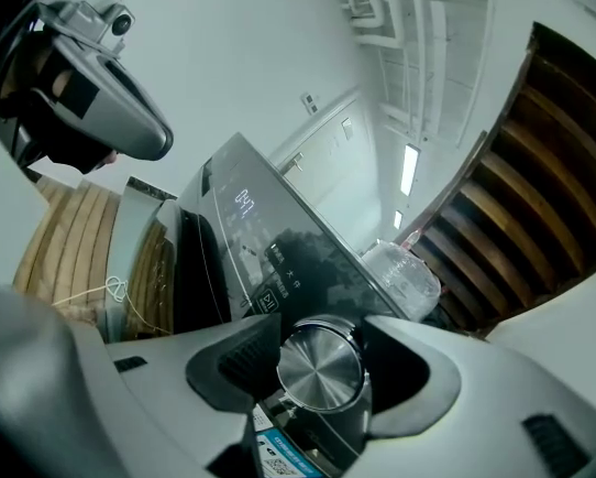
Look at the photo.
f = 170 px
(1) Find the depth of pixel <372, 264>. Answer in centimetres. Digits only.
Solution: 92.6
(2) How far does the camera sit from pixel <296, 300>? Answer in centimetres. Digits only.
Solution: 12.2
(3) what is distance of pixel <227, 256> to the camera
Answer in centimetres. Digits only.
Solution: 17.7
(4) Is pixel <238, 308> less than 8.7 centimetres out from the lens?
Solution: no
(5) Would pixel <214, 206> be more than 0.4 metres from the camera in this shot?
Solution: no
